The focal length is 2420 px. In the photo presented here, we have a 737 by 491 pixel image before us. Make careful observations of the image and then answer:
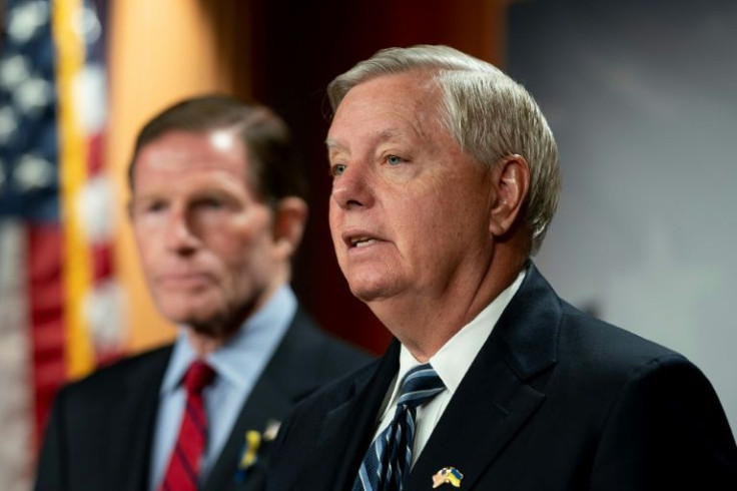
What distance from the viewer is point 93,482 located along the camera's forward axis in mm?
5711

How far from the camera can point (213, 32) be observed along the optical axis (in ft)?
29.1

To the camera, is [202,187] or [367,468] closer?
[367,468]

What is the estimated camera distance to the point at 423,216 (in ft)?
12.0

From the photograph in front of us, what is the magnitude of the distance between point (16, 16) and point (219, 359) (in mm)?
3606

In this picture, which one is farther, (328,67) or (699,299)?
(328,67)

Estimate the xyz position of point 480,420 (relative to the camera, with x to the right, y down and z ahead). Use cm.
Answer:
(16, 25, 350)

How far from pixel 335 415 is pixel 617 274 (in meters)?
2.44

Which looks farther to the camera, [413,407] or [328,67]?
[328,67]

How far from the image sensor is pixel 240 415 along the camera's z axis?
5422mm

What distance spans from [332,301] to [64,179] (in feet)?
3.71

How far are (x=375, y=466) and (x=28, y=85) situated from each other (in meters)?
5.37

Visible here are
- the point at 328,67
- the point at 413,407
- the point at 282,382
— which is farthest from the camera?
the point at 328,67

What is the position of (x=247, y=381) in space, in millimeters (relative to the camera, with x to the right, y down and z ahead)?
(-281, 316, 5637)

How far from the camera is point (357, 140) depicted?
3.76 m

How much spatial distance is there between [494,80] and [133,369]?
248cm

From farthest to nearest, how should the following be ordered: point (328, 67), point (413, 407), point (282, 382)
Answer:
point (328, 67), point (282, 382), point (413, 407)

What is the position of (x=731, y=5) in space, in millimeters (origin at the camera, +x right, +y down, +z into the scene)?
(919, -607, 6129)

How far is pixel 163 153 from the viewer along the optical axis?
575 cm

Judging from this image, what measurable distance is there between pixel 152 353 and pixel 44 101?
300cm

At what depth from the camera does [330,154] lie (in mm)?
3895

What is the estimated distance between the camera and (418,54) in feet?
12.6

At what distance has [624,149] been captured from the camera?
6535 mm
